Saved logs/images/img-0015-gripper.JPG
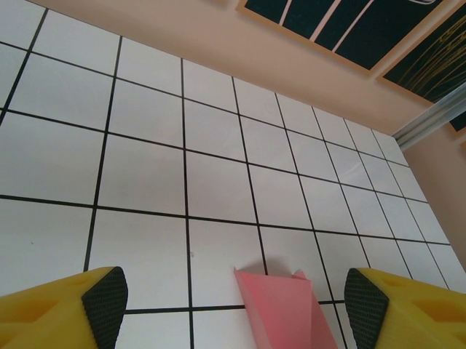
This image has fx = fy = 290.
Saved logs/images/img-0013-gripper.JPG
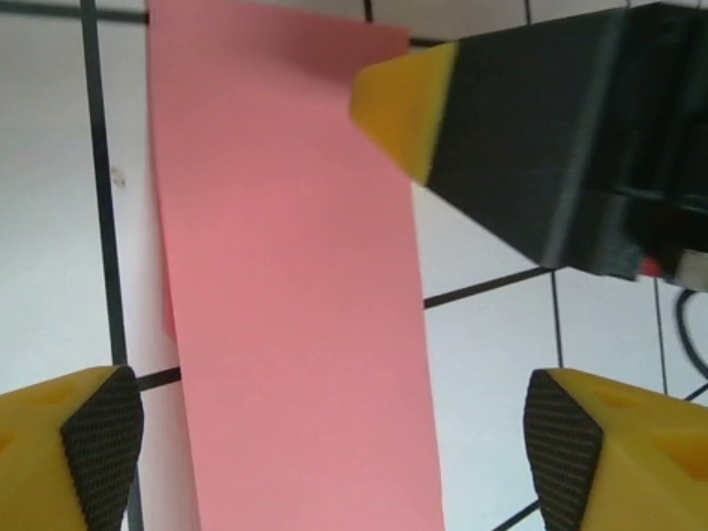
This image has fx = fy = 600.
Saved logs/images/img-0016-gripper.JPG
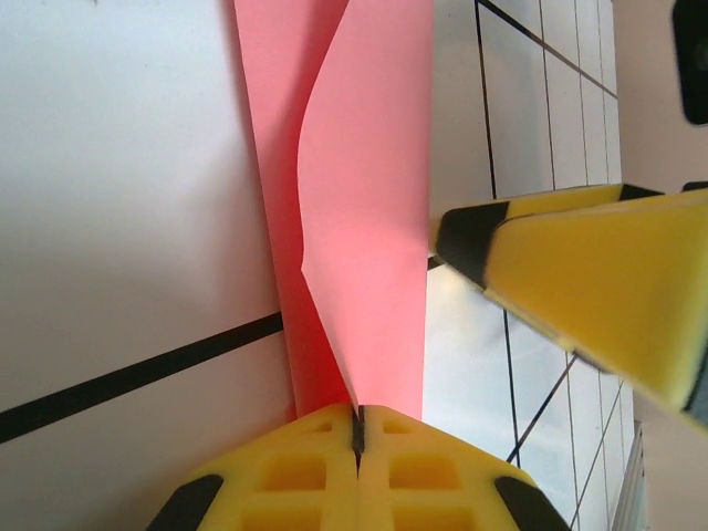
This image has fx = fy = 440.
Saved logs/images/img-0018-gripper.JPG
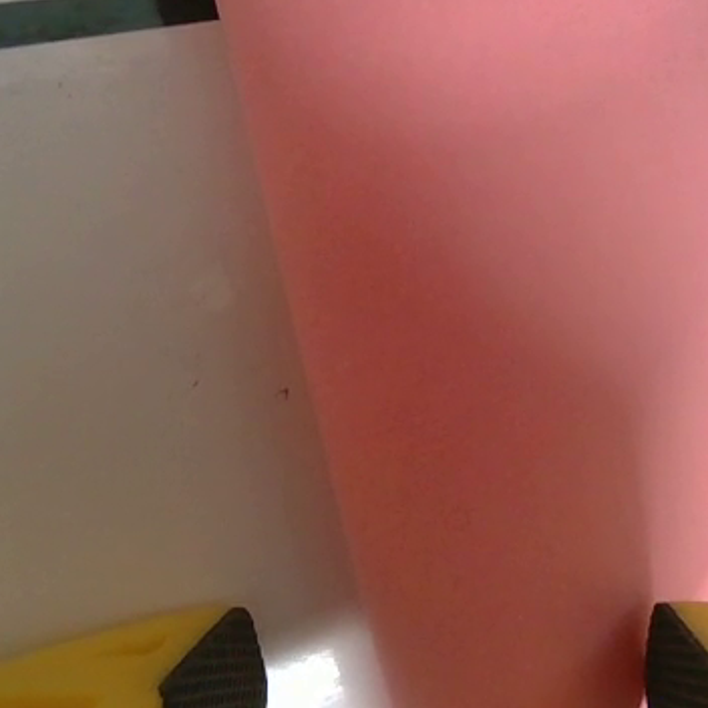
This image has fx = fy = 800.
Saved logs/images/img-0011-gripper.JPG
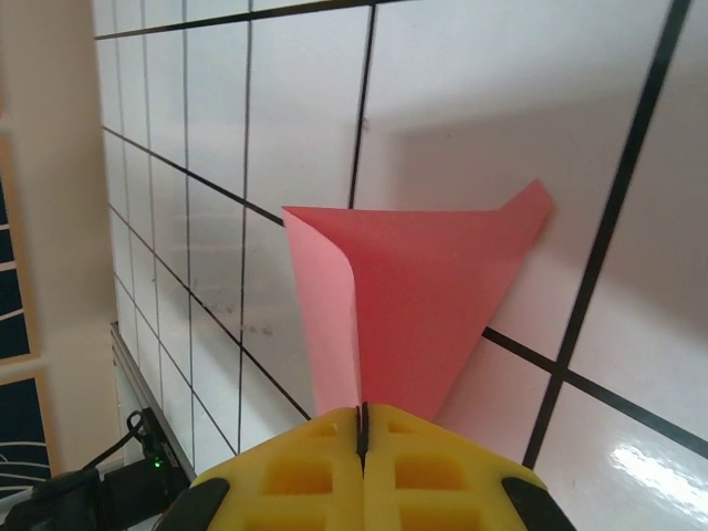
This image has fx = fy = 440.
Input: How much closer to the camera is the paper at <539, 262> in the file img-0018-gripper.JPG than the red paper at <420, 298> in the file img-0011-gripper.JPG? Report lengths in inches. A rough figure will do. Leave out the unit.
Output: 1
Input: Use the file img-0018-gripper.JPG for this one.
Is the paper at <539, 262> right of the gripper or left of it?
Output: right
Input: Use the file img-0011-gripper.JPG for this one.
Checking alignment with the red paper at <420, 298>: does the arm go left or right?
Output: right
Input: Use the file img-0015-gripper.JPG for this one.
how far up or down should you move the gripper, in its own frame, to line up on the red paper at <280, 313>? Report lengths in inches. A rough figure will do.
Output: down 8
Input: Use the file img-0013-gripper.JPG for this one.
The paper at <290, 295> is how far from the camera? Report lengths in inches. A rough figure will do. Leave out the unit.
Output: 7
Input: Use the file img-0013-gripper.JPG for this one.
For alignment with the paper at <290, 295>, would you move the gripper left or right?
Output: left
